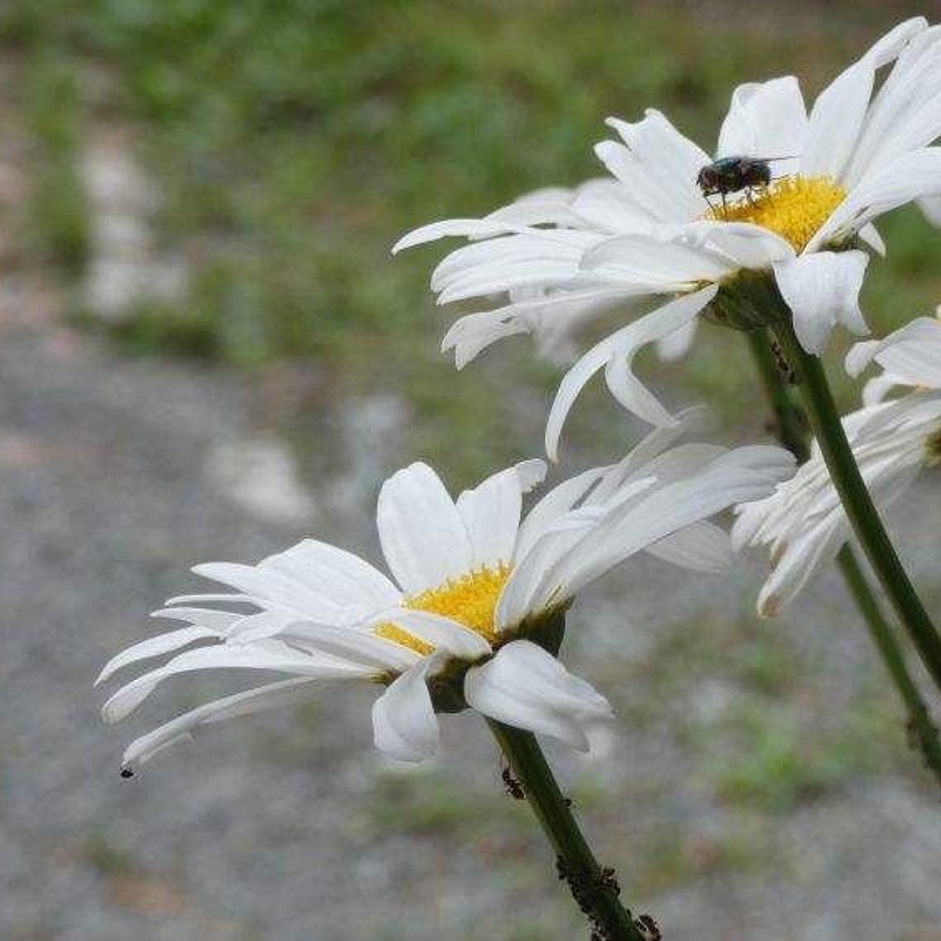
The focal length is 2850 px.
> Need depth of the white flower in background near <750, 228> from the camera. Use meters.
0.292 m
